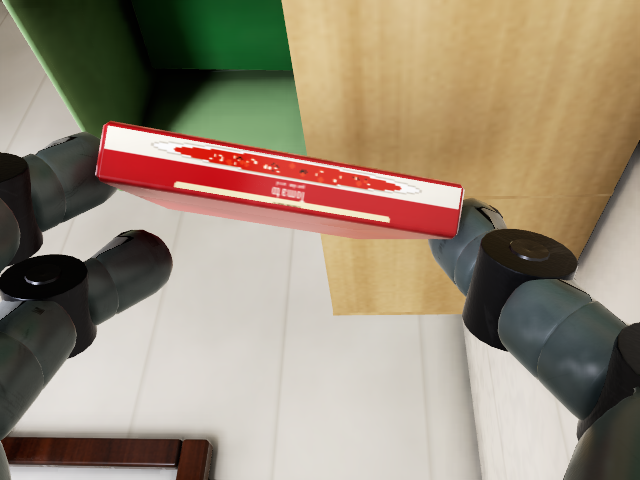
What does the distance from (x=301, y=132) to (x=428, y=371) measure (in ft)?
1.729

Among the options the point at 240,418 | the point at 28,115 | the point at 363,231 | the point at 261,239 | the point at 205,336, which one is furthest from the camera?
the point at 28,115

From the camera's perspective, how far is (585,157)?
0.829 feet

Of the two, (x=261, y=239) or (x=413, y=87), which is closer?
(x=413, y=87)

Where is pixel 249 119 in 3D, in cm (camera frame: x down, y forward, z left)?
(-7.1, 32.0, 4.1)

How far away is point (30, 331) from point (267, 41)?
256 millimetres

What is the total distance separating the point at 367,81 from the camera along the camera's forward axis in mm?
223

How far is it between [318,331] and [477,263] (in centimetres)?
70.5

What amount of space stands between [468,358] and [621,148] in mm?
542

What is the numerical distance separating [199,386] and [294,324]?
16.1 cm

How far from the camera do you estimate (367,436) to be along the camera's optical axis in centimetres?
70.8

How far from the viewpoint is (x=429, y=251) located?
1.050ft

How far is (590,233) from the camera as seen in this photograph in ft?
0.983

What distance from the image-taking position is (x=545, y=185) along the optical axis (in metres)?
0.270

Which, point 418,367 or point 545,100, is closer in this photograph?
point 545,100

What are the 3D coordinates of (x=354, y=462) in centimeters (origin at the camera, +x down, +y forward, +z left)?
(28.2, 69.1, -4.4)

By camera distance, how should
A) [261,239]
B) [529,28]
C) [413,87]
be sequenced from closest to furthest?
[529,28] < [413,87] < [261,239]

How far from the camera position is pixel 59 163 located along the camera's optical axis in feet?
0.343

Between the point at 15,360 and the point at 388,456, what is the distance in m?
0.665

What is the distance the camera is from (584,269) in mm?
320

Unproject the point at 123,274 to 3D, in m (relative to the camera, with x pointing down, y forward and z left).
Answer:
(0.007, 0.117, 0.042)

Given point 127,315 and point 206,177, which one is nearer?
point 206,177

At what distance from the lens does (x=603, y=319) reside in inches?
3.48
